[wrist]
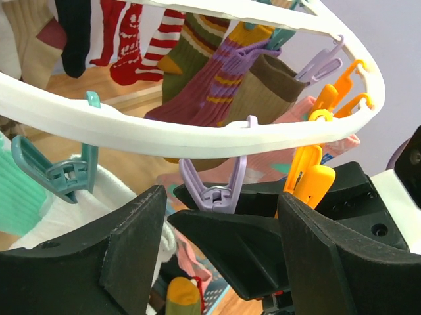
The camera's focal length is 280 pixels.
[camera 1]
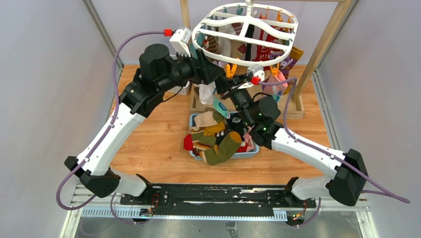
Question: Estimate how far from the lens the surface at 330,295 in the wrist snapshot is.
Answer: about 7.3 cm

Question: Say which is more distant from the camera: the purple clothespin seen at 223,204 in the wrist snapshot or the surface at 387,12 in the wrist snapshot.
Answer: the surface at 387,12 in the wrist snapshot

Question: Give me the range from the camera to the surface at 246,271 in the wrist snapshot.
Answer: about 17.6 cm

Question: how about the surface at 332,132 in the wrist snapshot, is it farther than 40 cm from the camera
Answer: no

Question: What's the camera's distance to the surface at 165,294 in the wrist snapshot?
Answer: about 42.8 cm

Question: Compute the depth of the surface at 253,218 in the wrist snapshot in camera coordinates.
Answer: about 16.3 cm

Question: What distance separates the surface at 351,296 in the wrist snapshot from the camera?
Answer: about 6.1 cm

